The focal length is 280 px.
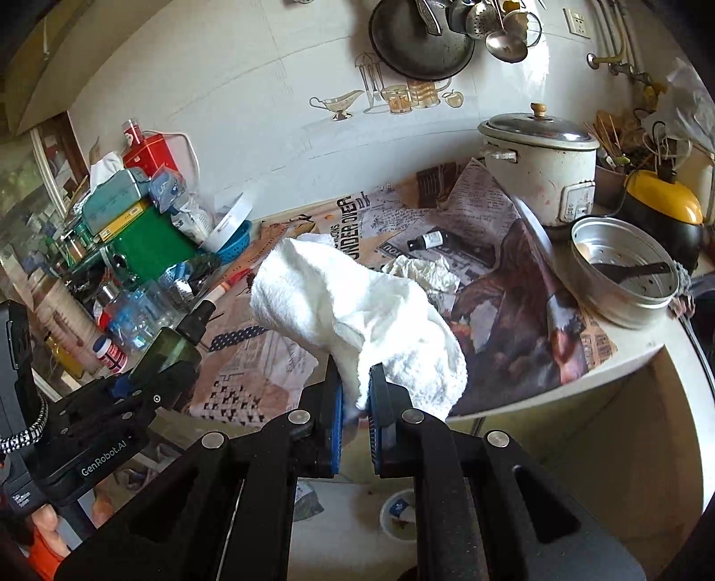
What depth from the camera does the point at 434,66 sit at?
1.348 feet

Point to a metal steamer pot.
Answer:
[612, 301]

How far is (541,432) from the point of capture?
0.40 metres

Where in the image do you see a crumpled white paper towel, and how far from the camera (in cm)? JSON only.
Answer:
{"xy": [357, 308], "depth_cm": 11.1}

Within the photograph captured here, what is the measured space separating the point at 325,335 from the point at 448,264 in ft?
1.27

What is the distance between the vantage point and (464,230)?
47.9cm

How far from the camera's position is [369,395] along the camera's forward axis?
0.10m

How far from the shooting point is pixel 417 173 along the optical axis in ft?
2.07

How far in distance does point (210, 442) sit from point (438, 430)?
0.06 metres

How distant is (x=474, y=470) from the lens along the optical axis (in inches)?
2.39

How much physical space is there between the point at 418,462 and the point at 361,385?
43 mm

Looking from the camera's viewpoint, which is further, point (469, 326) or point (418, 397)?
point (469, 326)

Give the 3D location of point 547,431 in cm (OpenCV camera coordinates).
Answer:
(40.3, 27.6, 40.1)

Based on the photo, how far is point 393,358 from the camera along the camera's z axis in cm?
10.9

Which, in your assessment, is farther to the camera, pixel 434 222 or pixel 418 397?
pixel 434 222

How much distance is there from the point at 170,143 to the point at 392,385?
864 mm

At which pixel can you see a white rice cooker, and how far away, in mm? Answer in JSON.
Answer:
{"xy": [542, 172], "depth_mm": 328}

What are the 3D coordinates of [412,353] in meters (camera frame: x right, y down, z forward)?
(0.026, 0.024, 0.109)

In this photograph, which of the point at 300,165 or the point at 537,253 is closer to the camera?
the point at 537,253

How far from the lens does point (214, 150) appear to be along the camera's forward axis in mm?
612
